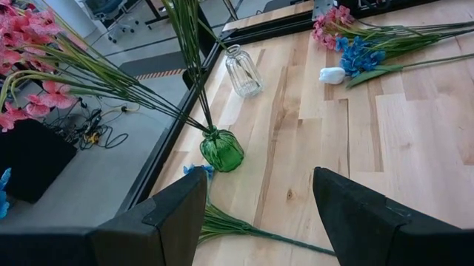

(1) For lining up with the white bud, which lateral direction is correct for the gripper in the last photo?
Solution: Right
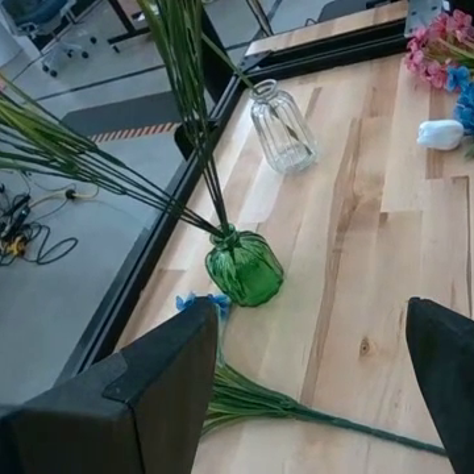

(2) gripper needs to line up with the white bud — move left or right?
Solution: Right
